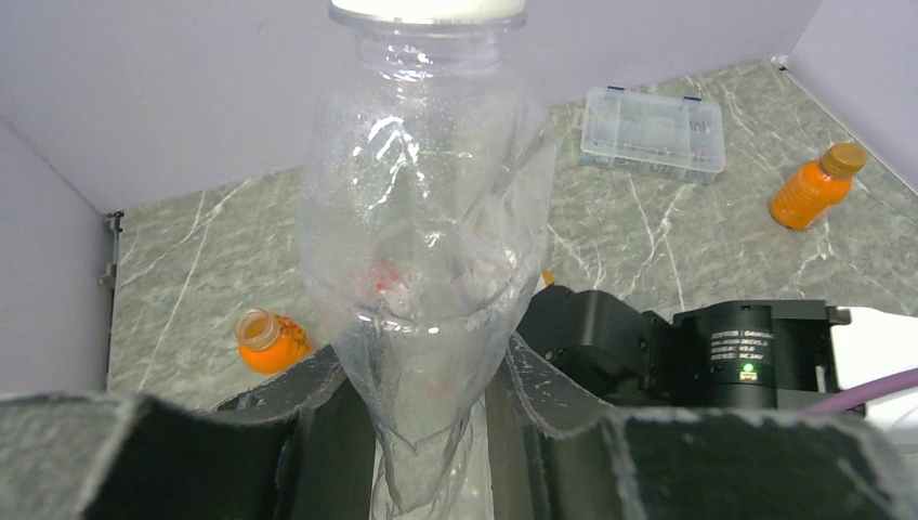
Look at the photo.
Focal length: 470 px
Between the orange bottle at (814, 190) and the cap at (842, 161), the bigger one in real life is the orange bottle.
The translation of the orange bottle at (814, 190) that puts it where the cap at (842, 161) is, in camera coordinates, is 1 cm right, 3 cm up and 3 cm back.
